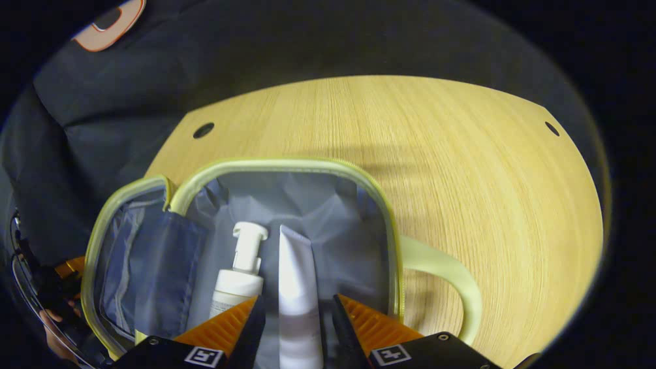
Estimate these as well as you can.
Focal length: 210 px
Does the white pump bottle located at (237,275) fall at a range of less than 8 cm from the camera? no
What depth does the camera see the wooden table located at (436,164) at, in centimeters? 24.5 cm
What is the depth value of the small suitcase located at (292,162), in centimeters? 18.2 cm
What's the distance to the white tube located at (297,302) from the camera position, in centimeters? 13.6 cm
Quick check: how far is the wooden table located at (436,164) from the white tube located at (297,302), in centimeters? 23.5 cm
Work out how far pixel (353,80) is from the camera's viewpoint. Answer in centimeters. 38.8 cm
